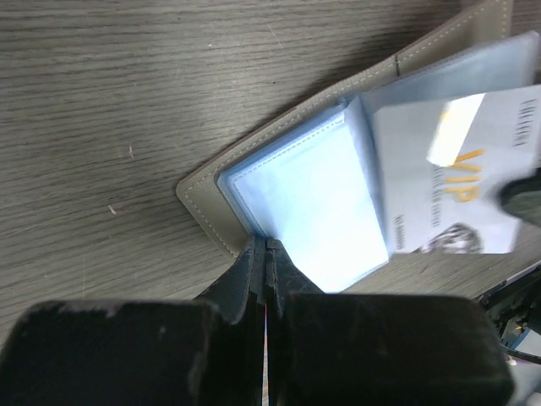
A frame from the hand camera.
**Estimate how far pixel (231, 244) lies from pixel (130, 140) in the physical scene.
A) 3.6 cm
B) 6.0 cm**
B

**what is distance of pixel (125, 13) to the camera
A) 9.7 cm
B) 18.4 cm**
A

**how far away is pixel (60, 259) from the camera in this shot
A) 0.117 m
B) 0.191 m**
A

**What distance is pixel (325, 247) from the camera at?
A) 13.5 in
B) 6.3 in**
B

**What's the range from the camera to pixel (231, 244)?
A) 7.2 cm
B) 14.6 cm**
B

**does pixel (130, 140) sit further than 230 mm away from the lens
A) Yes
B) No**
B

